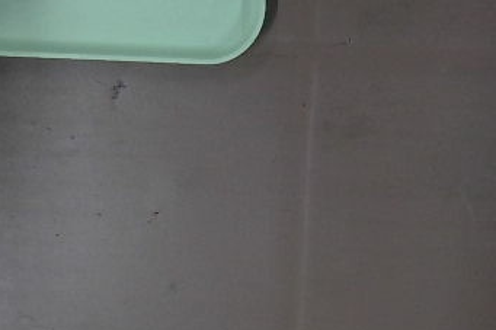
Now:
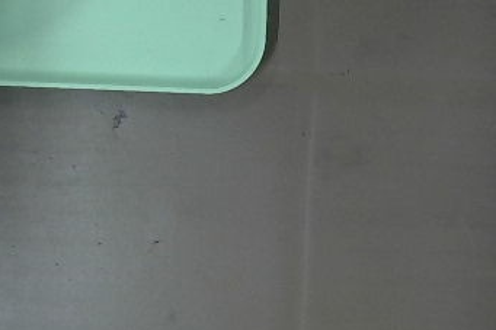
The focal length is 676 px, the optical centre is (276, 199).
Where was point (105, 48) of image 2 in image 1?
[102, 17]
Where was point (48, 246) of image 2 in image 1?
[48, 217]
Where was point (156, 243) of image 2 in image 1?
[156, 214]
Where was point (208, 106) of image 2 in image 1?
[207, 77]
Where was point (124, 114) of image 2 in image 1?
[122, 84]
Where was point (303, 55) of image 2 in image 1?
[303, 25]
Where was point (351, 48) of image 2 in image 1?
[352, 17]
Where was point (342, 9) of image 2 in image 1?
out of view
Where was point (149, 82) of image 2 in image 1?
[147, 52]
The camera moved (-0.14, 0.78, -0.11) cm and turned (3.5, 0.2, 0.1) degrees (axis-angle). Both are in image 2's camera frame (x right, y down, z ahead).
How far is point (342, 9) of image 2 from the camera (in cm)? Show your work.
In image 1: out of view, so can't triangulate
Depth ≈ 41.1 cm
